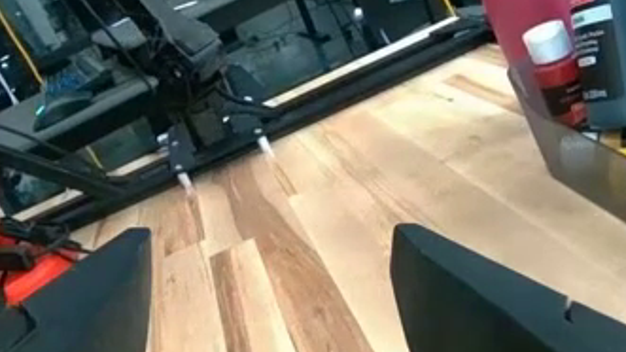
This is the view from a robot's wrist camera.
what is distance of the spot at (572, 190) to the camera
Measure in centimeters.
45.3 centimetres

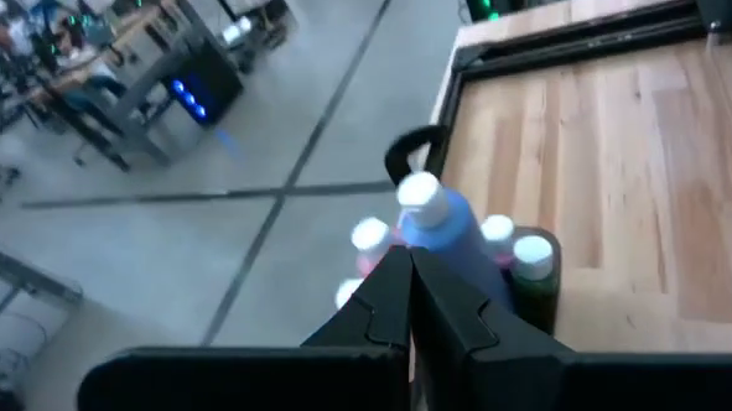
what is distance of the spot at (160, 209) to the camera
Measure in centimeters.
277.3 centimetres

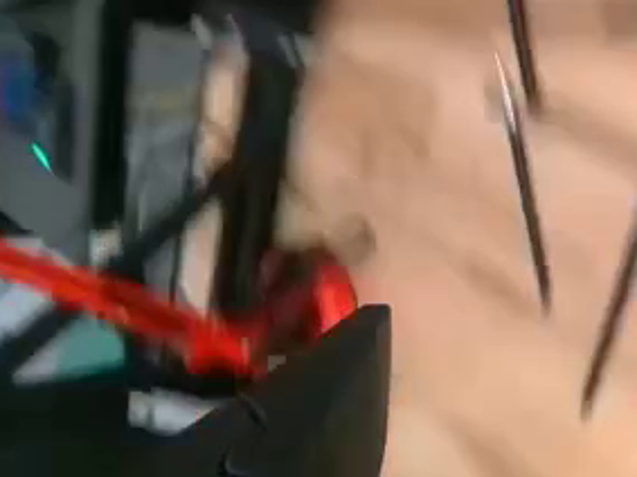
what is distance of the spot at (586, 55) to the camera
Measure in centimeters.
35.8 centimetres

